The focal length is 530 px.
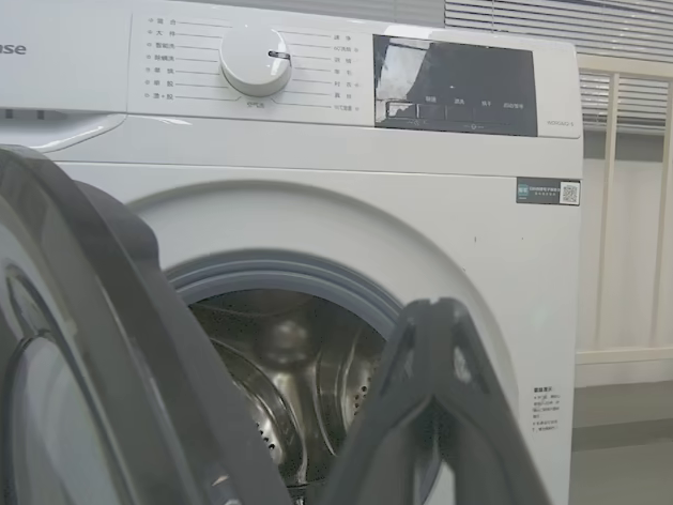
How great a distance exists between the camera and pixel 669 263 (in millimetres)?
1302

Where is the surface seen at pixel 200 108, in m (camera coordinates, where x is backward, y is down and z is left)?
(-0.427, -0.110, 0.102)

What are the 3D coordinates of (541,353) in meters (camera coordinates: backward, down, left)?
(-0.474, 0.095, -0.188)

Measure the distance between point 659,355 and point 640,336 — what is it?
0.072m

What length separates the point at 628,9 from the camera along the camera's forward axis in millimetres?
1225

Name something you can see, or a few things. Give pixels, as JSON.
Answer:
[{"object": "door", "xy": [86, 361]}]

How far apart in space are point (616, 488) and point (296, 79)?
3.658 ft

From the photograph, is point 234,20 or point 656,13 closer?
point 234,20

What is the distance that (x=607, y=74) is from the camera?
1.069m

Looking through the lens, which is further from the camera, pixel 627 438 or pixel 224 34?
pixel 627 438

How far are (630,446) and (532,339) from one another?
3.342 ft

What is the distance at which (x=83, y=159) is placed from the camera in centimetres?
42.8

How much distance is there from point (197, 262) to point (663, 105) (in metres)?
1.201

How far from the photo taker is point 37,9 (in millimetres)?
418

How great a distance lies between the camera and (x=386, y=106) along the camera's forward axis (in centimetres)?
43.6

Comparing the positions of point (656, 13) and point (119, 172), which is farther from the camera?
point (656, 13)

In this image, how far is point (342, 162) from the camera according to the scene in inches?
17.21

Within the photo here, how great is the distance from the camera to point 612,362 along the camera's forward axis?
1.410m
